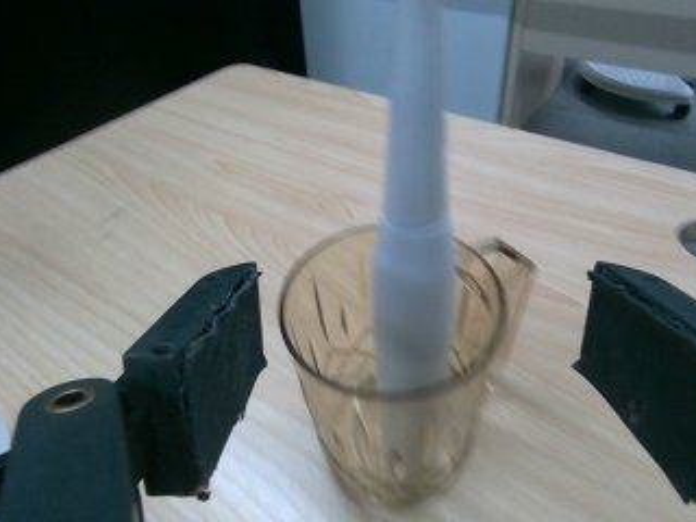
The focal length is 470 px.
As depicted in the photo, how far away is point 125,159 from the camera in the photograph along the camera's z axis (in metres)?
0.453

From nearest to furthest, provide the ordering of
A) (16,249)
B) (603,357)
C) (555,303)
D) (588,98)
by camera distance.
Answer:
(603,357) < (555,303) < (16,249) < (588,98)

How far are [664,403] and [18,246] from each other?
0.421 m

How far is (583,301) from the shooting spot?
27.7 cm

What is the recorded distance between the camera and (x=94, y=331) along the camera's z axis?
0.299 m

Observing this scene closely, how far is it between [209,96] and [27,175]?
196mm

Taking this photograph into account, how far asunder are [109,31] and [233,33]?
0.371 metres

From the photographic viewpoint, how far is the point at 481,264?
0.168 meters

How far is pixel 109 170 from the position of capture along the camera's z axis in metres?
0.440

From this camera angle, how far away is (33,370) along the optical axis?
0.923 ft

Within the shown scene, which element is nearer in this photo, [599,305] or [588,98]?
[599,305]

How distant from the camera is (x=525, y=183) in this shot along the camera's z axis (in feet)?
1.211

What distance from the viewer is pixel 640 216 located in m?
0.328

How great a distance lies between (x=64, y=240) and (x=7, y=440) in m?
0.176

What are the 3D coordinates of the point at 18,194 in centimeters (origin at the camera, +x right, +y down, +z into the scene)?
(-28.2, -5.7, 42.5)

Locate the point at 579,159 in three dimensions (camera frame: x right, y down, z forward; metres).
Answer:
(0.197, -0.086, 0.388)

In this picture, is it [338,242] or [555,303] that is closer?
[338,242]
